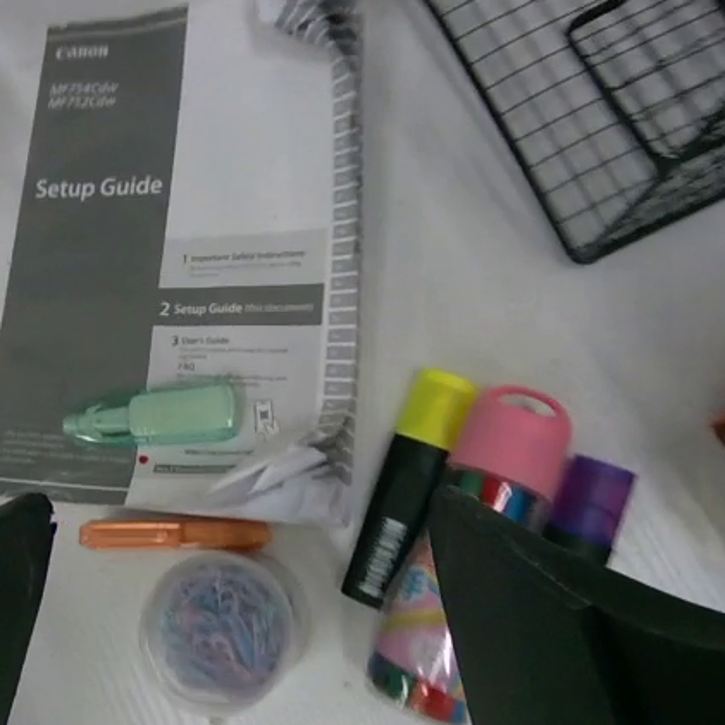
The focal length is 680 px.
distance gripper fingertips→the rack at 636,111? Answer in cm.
29
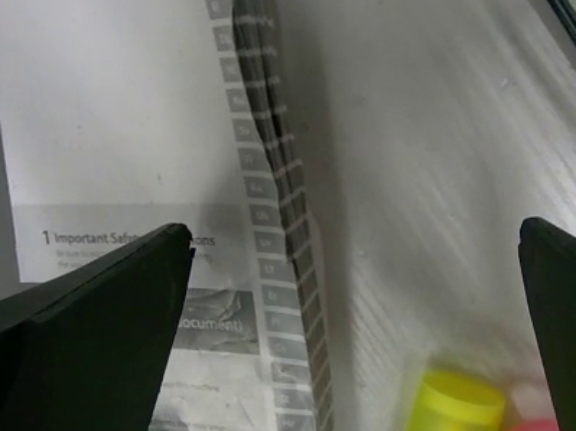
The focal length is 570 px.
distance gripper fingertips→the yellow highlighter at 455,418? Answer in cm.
7
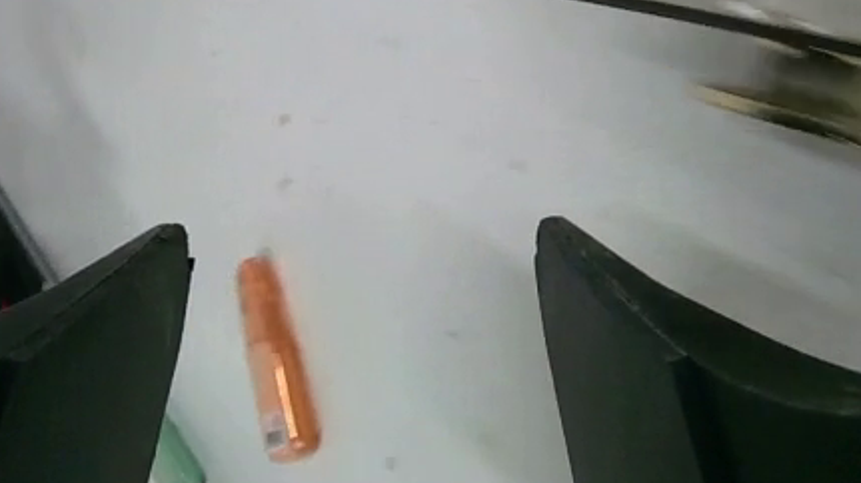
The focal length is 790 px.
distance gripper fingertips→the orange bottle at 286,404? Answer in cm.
19
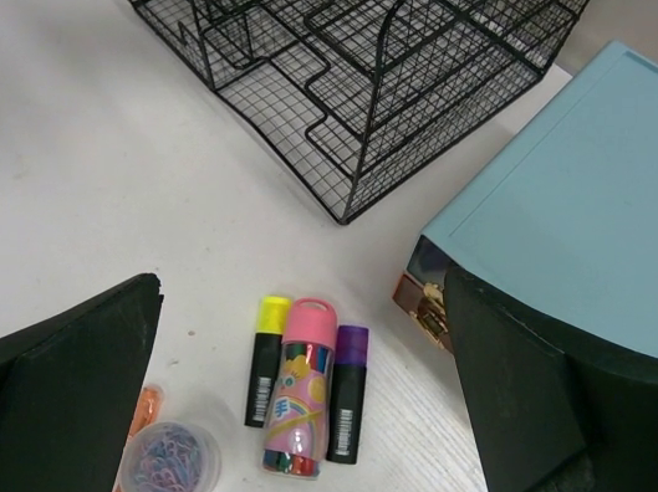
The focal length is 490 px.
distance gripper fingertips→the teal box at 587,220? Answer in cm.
23
